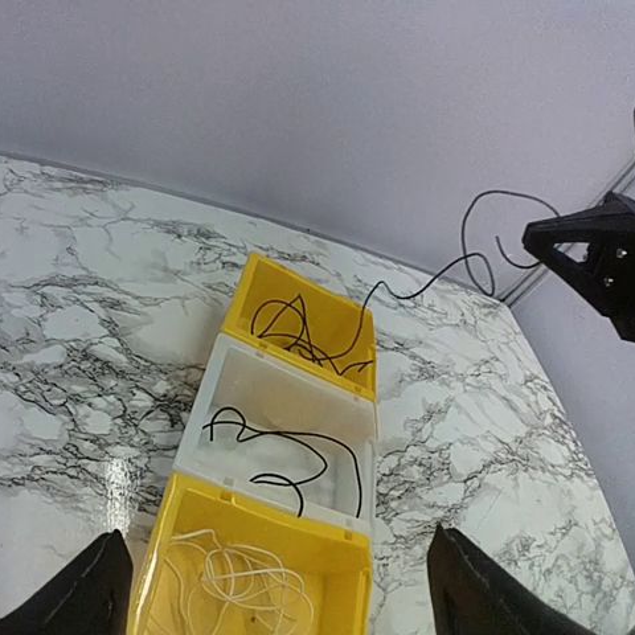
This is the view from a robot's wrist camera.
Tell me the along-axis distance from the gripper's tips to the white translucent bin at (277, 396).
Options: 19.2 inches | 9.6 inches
9.6 inches
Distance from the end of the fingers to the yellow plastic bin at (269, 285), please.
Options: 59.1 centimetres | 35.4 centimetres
35.4 centimetres
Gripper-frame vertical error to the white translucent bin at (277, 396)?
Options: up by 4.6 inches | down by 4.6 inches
down by 4.6 inches
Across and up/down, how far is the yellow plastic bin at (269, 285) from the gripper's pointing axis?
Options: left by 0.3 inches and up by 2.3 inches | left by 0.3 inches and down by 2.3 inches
left by 0.3 inches and down by 2.3 inches
